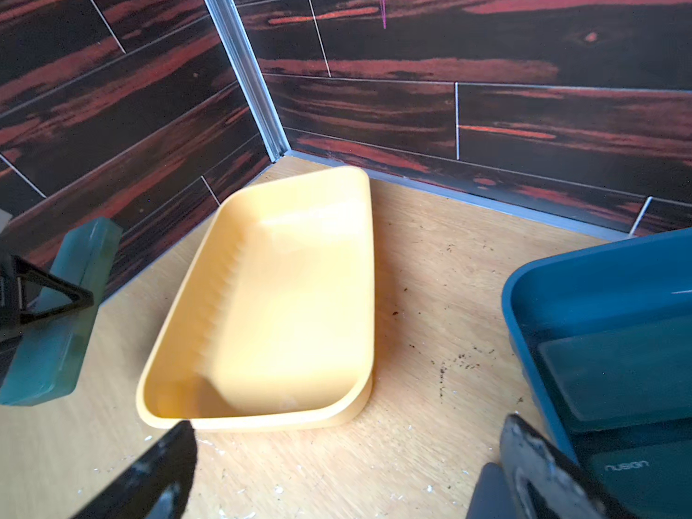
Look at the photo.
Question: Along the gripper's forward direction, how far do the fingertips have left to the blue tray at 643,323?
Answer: 0.169 m

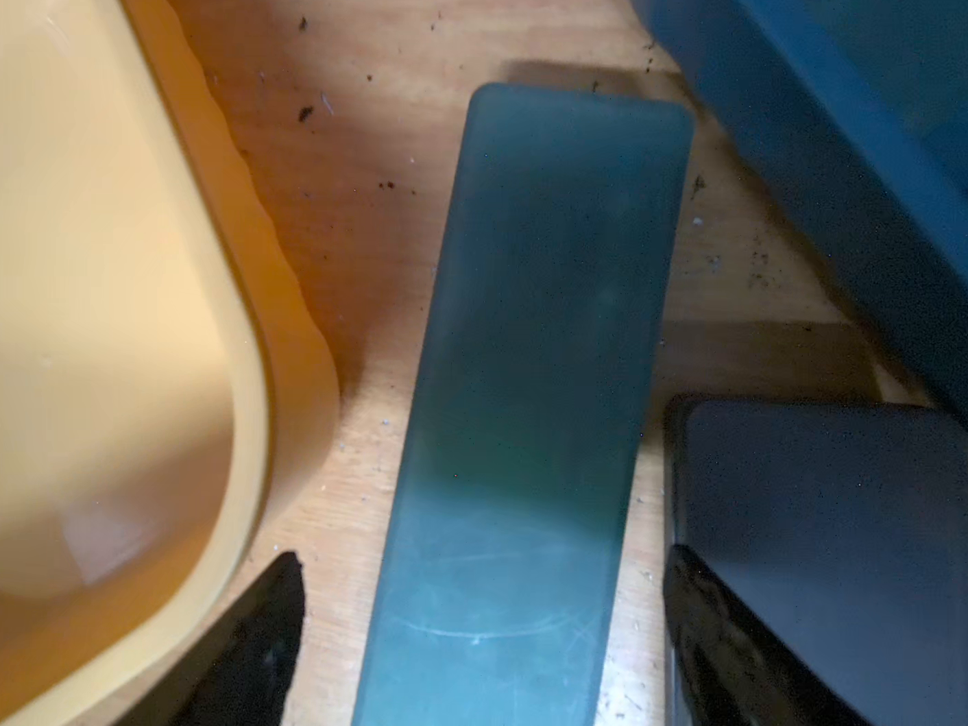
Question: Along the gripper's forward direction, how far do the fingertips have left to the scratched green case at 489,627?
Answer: 0.013 m

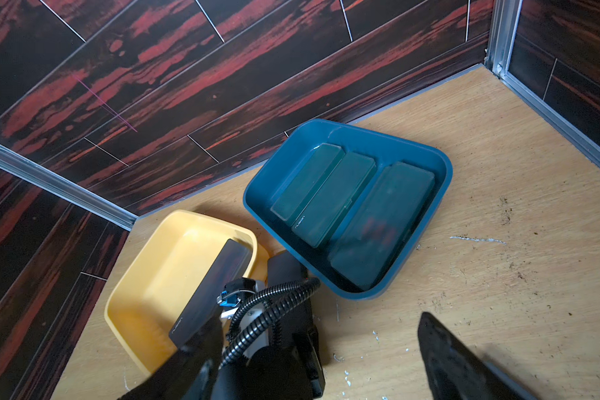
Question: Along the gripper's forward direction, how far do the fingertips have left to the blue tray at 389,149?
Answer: 0.332 m

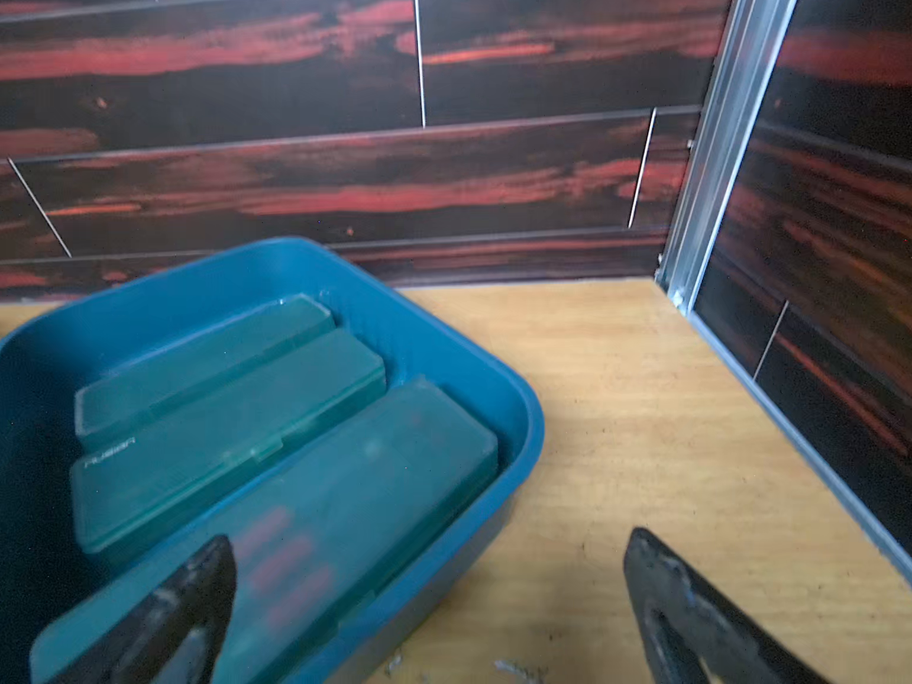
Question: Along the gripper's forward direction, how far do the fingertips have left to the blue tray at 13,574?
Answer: 0.048 m

